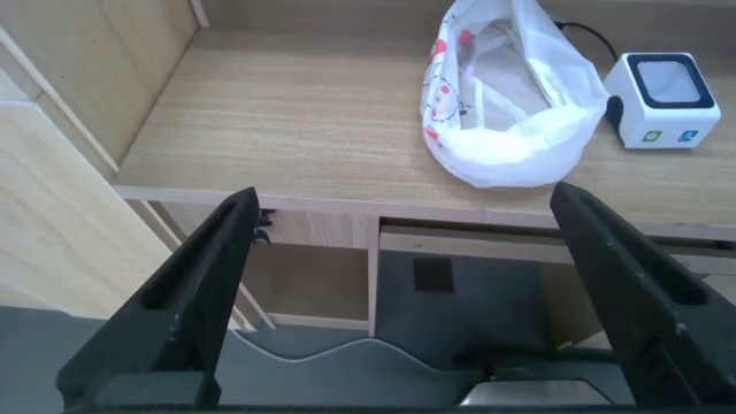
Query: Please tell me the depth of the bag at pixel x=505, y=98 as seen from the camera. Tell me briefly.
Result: Approximately 0.521 m.
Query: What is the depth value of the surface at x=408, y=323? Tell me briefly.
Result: Around 1.075 m.
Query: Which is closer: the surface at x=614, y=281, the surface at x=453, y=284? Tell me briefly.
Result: The surface at x=614, y=281, it seems.
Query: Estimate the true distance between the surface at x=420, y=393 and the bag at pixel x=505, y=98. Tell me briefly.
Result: Looks like 0.772 m.
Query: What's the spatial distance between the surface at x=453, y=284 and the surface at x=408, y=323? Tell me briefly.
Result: About 0.183 m, straight-line.
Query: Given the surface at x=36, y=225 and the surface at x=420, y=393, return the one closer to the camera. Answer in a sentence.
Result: The nearer one is the surface at x=36, y=225.
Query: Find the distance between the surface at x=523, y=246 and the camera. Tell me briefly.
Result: 0.520 m from the camera.
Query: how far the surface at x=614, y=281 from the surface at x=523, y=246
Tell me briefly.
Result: Close to 0.455 m.
